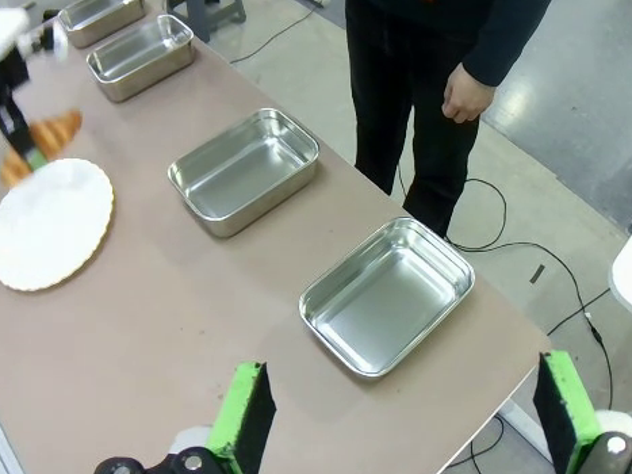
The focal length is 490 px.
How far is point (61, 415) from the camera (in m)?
0.471
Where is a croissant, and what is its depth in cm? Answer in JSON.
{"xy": [54, 133], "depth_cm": 53.0}
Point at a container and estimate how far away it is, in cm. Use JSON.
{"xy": [385, 298], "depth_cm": 59.3}
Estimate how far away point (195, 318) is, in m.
0.557
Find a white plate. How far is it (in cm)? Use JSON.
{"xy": [48, 225], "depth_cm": 59.8}
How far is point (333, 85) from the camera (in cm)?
212.3
